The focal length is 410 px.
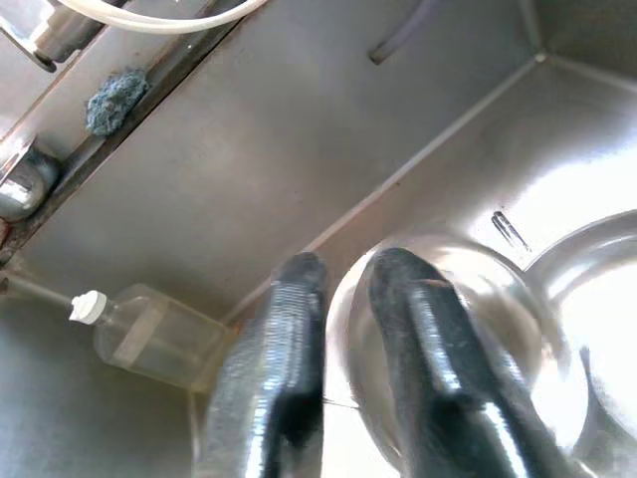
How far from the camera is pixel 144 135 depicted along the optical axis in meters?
0.330

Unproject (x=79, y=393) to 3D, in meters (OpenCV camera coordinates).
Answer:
(-0.212, 0.135, 0.342)

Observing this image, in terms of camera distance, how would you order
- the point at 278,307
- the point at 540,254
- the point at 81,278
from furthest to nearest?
the point at 81,278 > the point at 540,254 > the point at 278,307

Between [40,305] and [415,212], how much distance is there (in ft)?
1.210

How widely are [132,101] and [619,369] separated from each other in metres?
0.393

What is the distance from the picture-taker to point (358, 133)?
1.270ft

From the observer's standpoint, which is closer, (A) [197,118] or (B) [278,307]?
(B) [278,307]

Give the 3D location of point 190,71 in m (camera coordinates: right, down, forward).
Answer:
(-0.104, -0.133, 0.312)

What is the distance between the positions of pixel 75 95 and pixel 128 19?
112 millimetres

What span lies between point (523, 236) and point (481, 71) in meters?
0.176

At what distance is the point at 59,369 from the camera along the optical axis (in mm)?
342

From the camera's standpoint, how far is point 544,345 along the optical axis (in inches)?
7.32

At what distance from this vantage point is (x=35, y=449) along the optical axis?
0.290 m

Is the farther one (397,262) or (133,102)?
(133,102)

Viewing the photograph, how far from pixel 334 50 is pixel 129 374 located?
365 mm

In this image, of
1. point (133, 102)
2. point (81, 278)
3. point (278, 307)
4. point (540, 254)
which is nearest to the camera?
point (278, 307)

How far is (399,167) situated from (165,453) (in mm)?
366

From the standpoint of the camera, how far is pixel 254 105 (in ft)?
1.124

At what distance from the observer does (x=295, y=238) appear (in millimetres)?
439

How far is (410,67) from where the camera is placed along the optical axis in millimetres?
363

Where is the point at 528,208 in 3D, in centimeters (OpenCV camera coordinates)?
(17.2, -2.5, 33.0)

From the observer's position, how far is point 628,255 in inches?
9.97

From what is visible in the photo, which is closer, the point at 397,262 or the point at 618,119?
the point at 397,262
